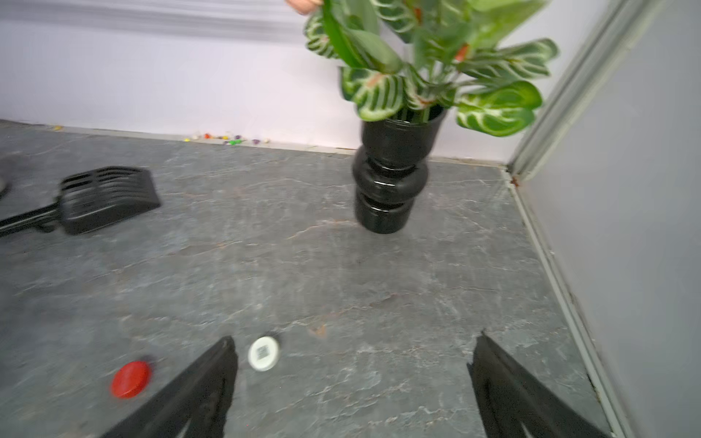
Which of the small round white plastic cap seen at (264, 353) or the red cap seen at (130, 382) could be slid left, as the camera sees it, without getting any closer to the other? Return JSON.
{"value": "the red cap"}

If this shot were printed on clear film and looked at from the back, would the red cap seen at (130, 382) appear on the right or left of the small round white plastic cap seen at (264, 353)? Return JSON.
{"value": "right"}

